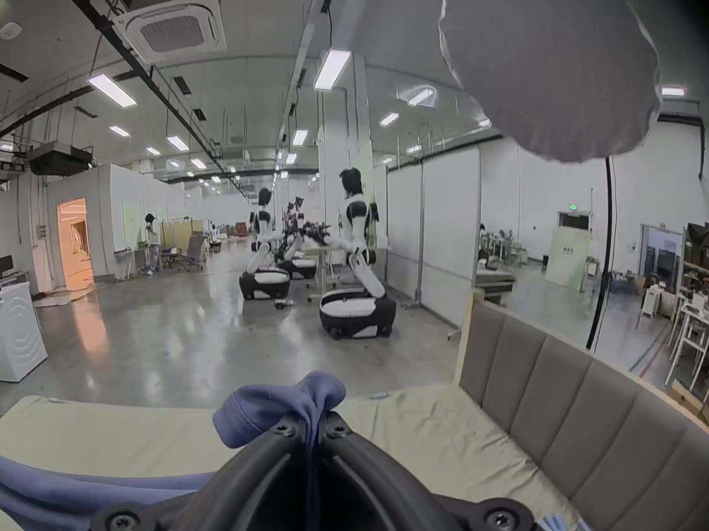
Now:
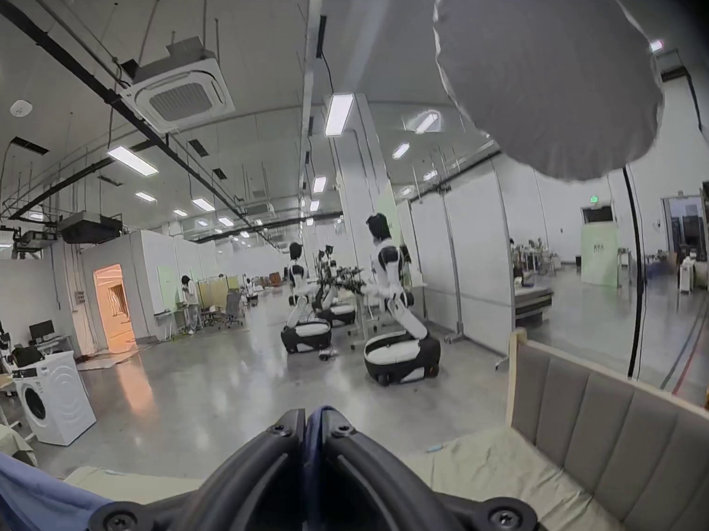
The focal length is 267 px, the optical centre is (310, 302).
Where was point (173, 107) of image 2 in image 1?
[163, 38]
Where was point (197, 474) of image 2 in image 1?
[146, 411]
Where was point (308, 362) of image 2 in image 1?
[263, 310]
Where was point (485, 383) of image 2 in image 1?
[436, 350]
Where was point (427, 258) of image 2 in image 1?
[395, 225]
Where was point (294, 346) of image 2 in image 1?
[251, 293]
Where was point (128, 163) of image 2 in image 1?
[107, 93]
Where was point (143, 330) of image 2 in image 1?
[102, 268]
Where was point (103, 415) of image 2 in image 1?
[54, 351]
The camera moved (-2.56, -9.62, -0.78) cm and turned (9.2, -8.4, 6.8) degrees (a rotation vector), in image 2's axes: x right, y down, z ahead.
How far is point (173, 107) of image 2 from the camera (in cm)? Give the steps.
In image 1: (163, 38)
Lens distortion: too large to triangulate
Depth: about 217.5 cm
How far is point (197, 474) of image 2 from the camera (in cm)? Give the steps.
In image 1: (146, 411)
Lens distortion: too large to triangulate
Depth: about 147.3 cm
